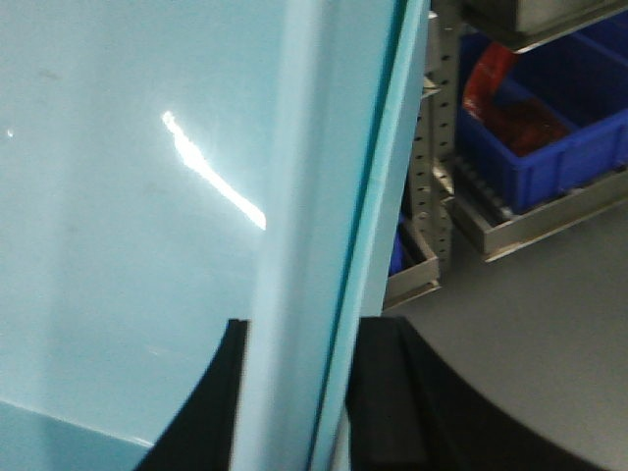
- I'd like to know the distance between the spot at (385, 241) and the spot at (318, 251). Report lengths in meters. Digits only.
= 0.045
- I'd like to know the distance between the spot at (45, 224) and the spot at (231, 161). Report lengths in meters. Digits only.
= 0.090
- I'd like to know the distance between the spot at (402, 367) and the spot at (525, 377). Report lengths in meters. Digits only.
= 1.193
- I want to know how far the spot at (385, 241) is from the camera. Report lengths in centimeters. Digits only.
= 13.4
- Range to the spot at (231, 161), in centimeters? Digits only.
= 18.4
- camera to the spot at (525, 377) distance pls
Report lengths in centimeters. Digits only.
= 113.3
